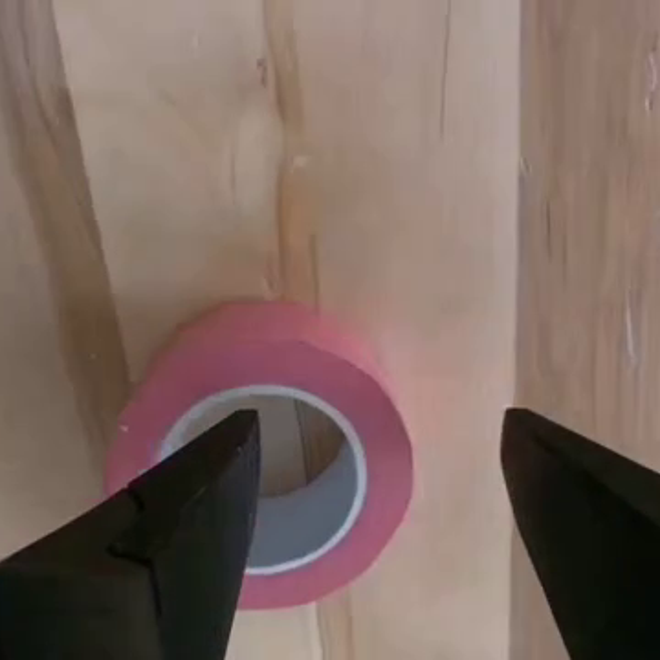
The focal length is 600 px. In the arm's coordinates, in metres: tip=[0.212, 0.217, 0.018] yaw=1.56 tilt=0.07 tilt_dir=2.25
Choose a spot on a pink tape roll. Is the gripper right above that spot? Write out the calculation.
Pink tape roll: at (259, 349)
Going straight down, the gripper lands at: (388, 413)
Gap right in the picture ≈ -0.025 m
Gap up in the picture ≈ 0.013 m
Picture right, in the arm's axes = (cos(yaw), sin(yaw)) = (cos(1.56), sin(1.56)) = (0.011, 1.000)
Picture up, in the arm's axes = (-sin(yaw), cos(yaw)) = (-1.000, 0.011)
Move = gap right * picture right + gap up * picture up = -0.025 * (0.011, 1.000) + 0.013 * (-1.000, 0.011) = (-0.013, -0.025) m
New position = tip + move = (0.212, 0.217) + (-0.013, -0.025) = (0.199, 0.192) m
Distance to move = sqrt((-0.013)^2 + (-0.025)^2) = 0.028 m
Lined up (within 0.02 m)? 0.028 >= 0.02, so no
